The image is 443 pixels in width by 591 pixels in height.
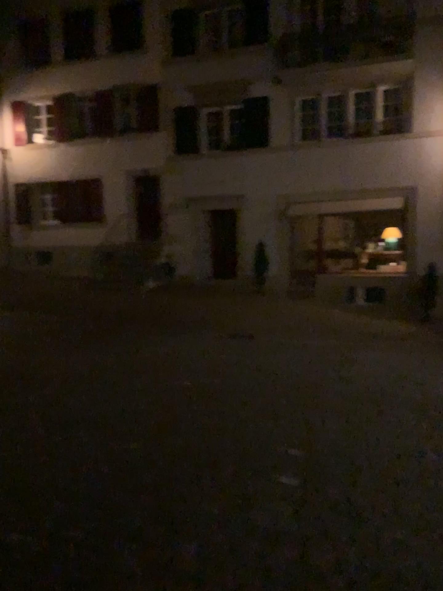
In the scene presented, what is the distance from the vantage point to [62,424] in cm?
403

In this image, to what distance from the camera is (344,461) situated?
12.0ft

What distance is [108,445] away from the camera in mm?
3717

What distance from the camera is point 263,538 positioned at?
266 centimetres

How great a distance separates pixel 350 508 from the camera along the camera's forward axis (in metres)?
3.03

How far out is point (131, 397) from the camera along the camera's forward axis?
4812mm

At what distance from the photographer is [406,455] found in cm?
387

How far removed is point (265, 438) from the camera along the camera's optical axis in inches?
159

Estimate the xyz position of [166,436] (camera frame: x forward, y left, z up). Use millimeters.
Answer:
(3971, 434, -1174)

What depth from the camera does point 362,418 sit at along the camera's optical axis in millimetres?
4609

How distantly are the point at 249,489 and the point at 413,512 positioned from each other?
100 cm

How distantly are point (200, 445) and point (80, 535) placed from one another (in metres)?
1.36

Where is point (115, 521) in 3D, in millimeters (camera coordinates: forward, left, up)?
(2742, 579, -1280)

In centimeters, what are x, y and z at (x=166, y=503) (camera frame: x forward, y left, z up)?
(296, 32, -127)
